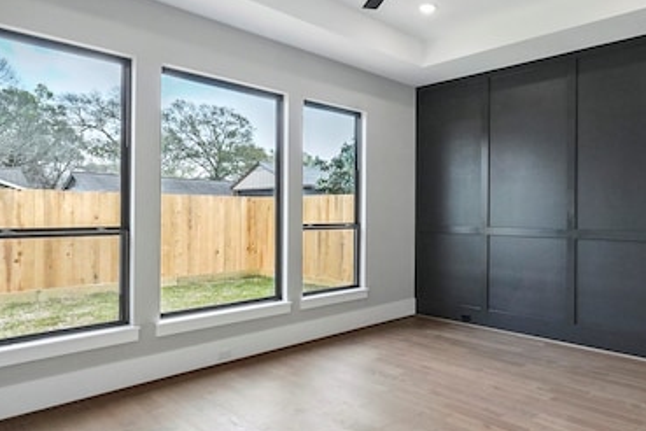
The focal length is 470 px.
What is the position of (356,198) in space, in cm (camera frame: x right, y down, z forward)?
(44, -19, 557)

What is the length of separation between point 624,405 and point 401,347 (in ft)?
6.91

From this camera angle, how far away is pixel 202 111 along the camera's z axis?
4.43 meters

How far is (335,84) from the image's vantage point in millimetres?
5169

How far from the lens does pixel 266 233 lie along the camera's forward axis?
15.8 ft

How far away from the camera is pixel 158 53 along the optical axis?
4.07m

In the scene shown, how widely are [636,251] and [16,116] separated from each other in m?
4.98

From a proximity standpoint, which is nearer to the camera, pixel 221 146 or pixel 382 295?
pixel 221 146

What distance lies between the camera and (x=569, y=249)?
433 cm

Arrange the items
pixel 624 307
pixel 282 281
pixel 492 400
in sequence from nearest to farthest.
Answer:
pixel 492 400 < pixel 624 307 < pixel 282 281

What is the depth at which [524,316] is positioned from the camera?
476 centimetres

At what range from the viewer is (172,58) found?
4.13 meters

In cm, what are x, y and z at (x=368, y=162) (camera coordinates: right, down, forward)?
(58, -63, 553)

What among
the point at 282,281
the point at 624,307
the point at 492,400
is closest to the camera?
the point at 492,400

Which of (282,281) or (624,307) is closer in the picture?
(624,307)

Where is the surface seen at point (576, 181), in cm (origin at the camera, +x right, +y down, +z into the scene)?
(254, -34, 428)

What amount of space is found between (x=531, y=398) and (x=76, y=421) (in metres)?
3.01

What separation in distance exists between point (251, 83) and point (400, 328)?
3079mm

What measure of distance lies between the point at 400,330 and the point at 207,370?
2122 millimetres

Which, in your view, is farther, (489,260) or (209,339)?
(489,260)

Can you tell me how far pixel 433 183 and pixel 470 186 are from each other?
569mm

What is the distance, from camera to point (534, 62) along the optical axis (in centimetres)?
467

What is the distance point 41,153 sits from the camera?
3702 millimetres
